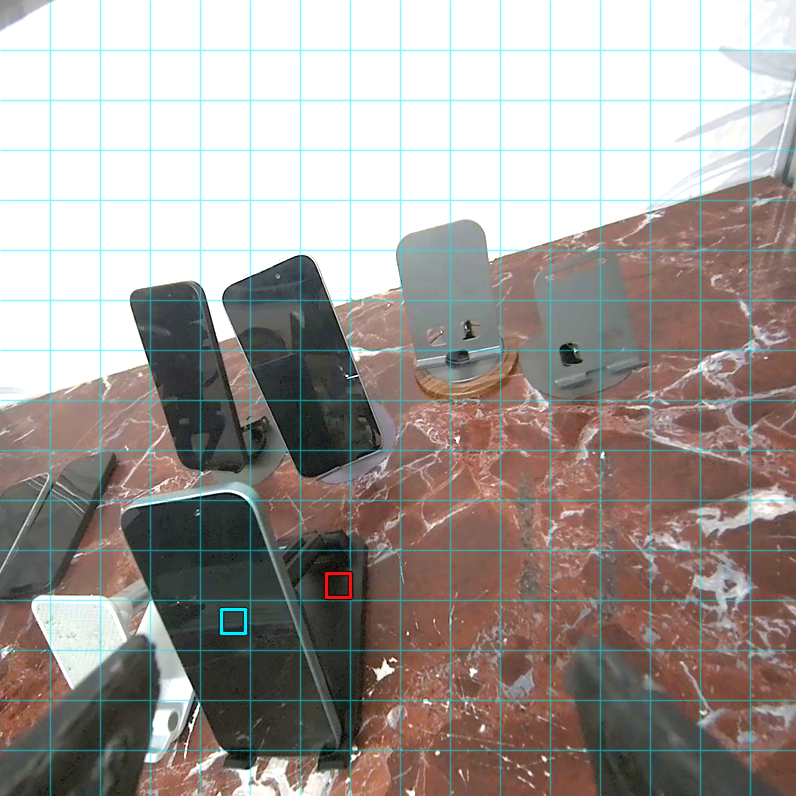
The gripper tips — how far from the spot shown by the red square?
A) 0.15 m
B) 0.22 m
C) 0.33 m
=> B)
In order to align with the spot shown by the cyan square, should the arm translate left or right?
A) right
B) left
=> B)
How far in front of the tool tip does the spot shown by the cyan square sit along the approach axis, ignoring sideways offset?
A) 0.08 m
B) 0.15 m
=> A)
